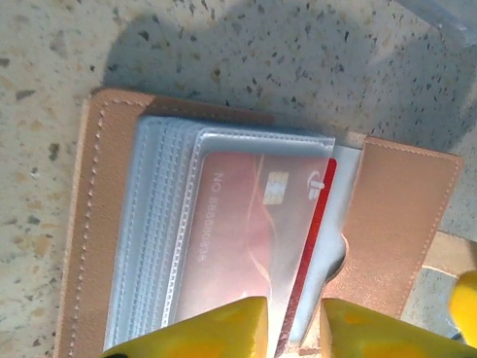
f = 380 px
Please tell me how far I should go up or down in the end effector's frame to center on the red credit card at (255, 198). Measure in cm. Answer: Up by 1.5 centimeters
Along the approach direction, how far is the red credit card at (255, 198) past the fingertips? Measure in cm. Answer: 3.2 centimeters
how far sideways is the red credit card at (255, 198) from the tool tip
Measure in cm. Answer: Left by 1.2 centimeters
